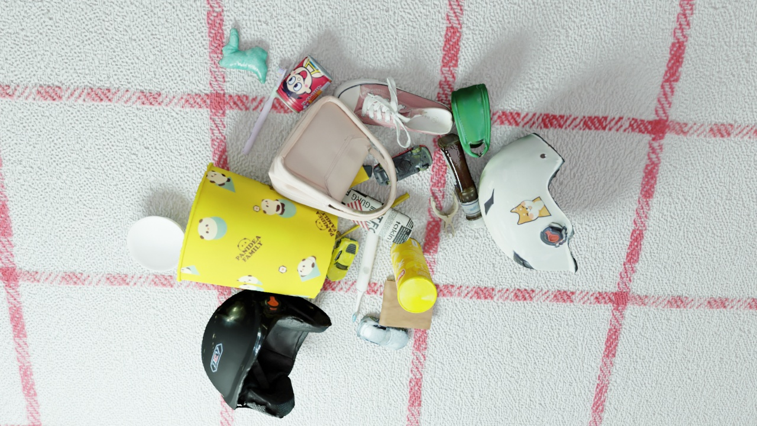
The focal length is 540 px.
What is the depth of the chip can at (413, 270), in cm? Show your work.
Edges: (396, 243), (422, 312)
Real span across the view ≈ 14.4 cm
Span in pixels = √((422 - 396)² + (312 - 243)²) = 74 px
Depth = focal length × real span / span in pixels = 540 × 14.4 / 74 = 105.1 cm
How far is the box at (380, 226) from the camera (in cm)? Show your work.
Edges: (343, 200), (410, 235)
Real span across the view ≈ 15.3 cm
Span in pixels = √((410 - 343)² + (235 - 200)²) = 76 px
Depth = focal length × real span / span in pixels = 540 × 15.3 / 76 = 108.7 cm
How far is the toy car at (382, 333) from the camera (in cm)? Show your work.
Edges: (357, 323), (407, 343)
Real span across the view ≈ 11.8 cm
Span in pixels = √((407 - 357)² + (343 - 323)²) = 54 px
Depth = focal length × real span / span in pixels = 540 × 11.8 / 54 = 118.0 cm
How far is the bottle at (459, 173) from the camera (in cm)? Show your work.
Edges: (447, 134), (479, 223)
Real span across the view ≈ 19.0 cm
Span in pixels = √((479 - 447)² + (223 - 134)²) = 95 px
Depth = focal length × real span / span in pixels = 540 × 19.0 / 95 = 108.0 cm
